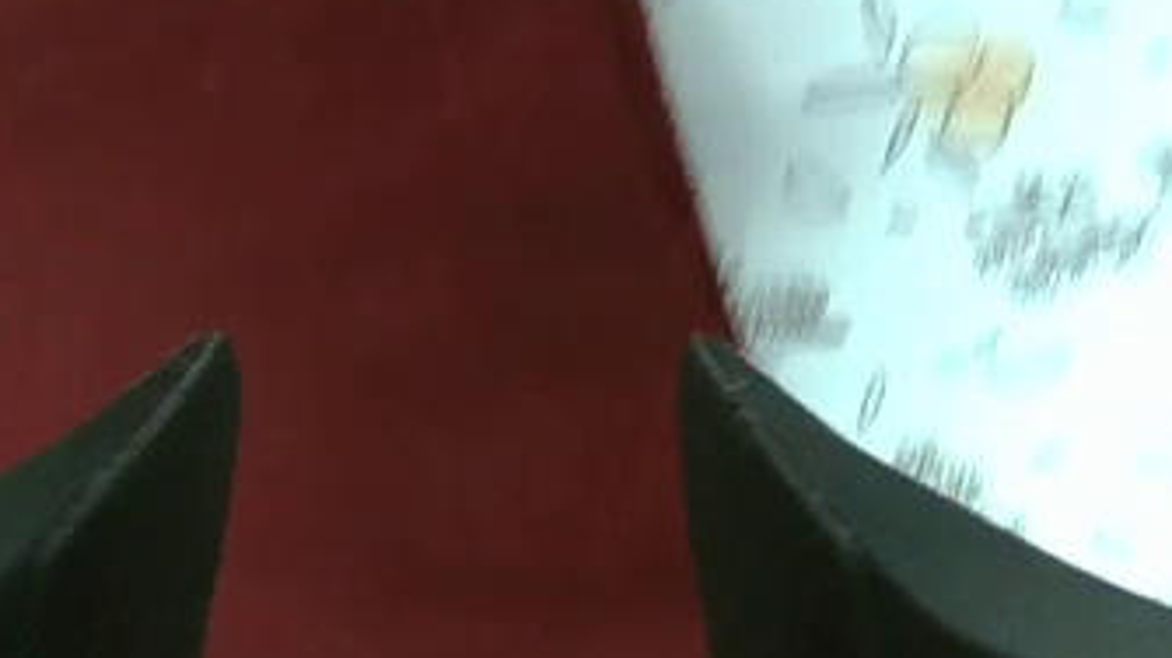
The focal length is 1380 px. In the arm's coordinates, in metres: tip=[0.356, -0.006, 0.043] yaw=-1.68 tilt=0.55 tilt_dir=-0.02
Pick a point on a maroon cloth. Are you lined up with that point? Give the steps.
Maroon cloth: at (320, 106)
Where the gripper would land: (472, 257)
Error right in the image ≈ -0.019 m
Error up in the image ≈ 0.020 m
Image right, in the arm's axes = (cos(yaw), sin(yaw)) = (cos(-1.68), sin(-1.68)) = (-0.109, -0.994)
Image up, in the arm's axes = (-sin(yaw), cos(yaw)) = (0.994, -0.109)
Move = error right × image right + error up × image up = -0.019 × (-0.109, -0.994) + 0.020 × (0.994, -0.109) = (0.022, 0.017) m
New position = tip + move = (0.356, -0.006) + (0.022, 0.017) = (0.378, 0.011) m
Length of the move = √(0.022² + 0.017²) = 0.028 m
Lined up (within 0.02 m)? 0.028 ≥ 0.02, so no
